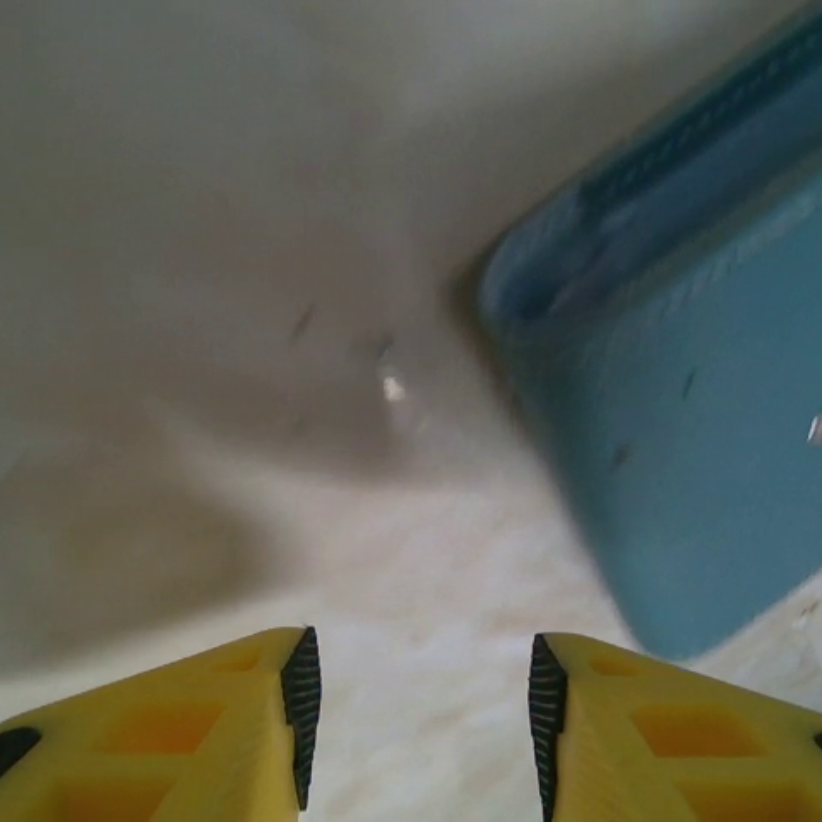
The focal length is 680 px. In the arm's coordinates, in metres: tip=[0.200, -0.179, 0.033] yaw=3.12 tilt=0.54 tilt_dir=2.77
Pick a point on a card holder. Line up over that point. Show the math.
Card holder: pixel (740, 343)
Where the gripper would land: (364, 565)
Offset right in the picture ≈ 0.049 m
Offset up in the picture ≈ 0.037 m
Picture right, in the arm's axes = (cos(yaw), sin(yaw)) = (cos(3.12), sin(3.12)) = (-1.000, 0.022)
Picture up, in the arm's axes = (-sin(yaw), cos(yaw)) = (-0.022, -1.000)
Move = offset right × picture right + offset up × picture up = 0.049 × (-1.000, 0.022) + 0.037 × (-0.022, -1.000) = (-0.050, -0.036) m
Goal = tip + move = (0.200, -0.179) + (-0.050, -0.036) = (0.150, -0.215) m
Length of the move = √((-0.050)² + (-0.036)²) = 0.062 m
Lined up before moving (within 0.02 m)? 0.062 ≥ 0.02, so no
